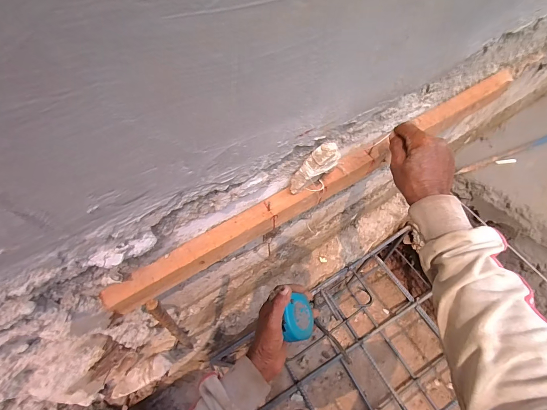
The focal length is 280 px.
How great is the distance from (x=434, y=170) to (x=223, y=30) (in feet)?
1.031

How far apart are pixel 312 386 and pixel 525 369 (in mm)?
1153

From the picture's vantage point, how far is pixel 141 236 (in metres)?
0.334

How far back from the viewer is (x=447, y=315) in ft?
1.085

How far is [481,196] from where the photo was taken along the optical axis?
0.990 m

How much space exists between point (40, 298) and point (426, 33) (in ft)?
1.830

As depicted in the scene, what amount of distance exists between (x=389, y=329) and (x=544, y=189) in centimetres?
83.2

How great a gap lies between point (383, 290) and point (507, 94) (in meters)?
0.975

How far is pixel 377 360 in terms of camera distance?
1316 mm

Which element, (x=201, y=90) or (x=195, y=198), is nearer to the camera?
(x=201, y=90)

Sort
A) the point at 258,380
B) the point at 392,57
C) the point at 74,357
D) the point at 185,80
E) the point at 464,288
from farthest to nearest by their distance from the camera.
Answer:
the point at 74,357
the point at 258,380
the point at 392,57
the point at 464,288
the point at 185,80

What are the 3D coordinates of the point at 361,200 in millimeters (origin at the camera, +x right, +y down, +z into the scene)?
(251, -13, 810)

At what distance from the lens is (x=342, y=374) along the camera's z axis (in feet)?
4.088

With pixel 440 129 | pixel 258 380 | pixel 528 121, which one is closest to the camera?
pixel 258 380

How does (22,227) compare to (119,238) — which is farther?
(119,238)

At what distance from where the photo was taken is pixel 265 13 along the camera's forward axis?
0.217 meters

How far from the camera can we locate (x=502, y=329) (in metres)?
0.279

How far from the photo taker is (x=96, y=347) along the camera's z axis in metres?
0.495

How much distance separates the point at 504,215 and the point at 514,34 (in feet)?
2.130

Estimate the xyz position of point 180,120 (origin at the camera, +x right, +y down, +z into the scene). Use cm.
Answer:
(-8.0, -7.2, 24.2)

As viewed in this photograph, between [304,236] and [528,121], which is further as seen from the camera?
[528,121]

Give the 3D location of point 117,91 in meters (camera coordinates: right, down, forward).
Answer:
(-0.109, -0.079, 0.197)

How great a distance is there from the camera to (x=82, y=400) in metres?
0.616
